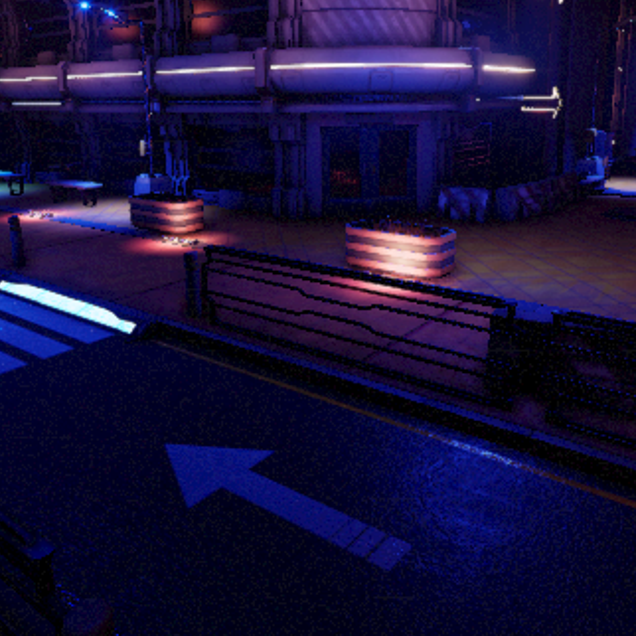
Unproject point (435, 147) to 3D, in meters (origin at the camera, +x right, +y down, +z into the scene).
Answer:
(3.44, -5.03, 17.69)

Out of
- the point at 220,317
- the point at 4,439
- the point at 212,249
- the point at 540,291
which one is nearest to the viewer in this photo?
the point at 4,439

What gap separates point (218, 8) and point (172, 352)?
1329 cm

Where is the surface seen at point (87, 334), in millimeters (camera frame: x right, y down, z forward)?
(-3598, 182, 10246)

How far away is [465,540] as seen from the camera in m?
5.52

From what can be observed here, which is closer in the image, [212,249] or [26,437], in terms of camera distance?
[26,437]

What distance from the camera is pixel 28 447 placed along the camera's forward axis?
7139 mm

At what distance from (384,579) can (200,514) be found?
1.77m

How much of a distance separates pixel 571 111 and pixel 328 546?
23266mm

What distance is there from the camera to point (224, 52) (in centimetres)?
1811

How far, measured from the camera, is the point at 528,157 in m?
21.4

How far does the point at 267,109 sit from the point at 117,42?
28.4 feet

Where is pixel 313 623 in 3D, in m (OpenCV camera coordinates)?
(-0.02, 2.09, 4.80)

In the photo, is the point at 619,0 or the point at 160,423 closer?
the point at 160,423

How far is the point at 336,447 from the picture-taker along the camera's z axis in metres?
6.93

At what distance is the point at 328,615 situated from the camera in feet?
15.9

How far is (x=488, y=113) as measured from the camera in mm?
20495

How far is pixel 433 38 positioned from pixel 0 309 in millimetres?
12750

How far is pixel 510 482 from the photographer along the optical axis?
6.24 metres

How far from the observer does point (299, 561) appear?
537cm

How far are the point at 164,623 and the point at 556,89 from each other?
2194 centimetres

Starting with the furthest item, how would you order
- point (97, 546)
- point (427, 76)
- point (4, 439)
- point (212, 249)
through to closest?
point (427, 76) > point (212, 249) > point (4, 439) > point (97, 546)

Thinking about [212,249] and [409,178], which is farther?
[409,178]
